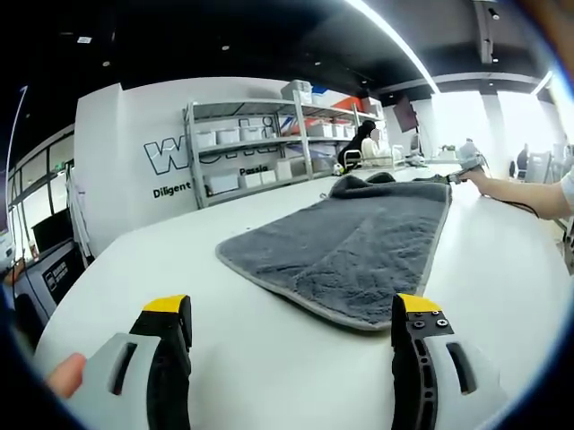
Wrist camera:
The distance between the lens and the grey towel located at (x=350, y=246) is 22.7 cm.
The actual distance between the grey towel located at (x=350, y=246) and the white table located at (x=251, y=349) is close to 16.5 cm.
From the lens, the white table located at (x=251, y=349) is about 11.4 cm away.
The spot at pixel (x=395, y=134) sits 478.5 cm from the camera.
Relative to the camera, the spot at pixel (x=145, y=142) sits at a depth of 183.6 cm.
